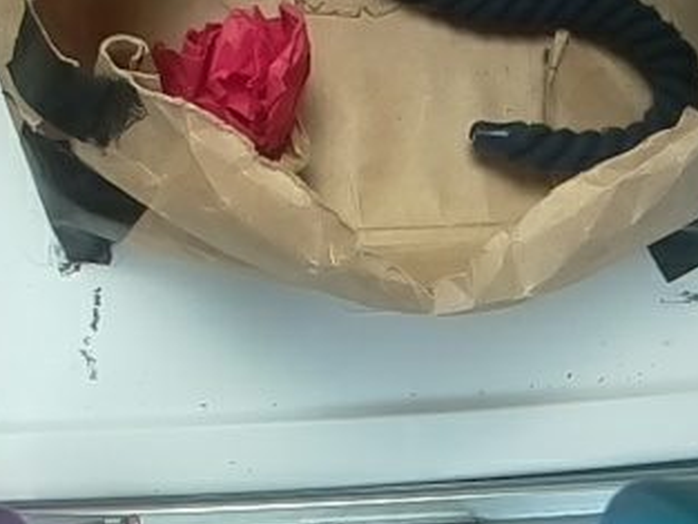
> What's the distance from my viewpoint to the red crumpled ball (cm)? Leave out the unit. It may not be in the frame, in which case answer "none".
25.0
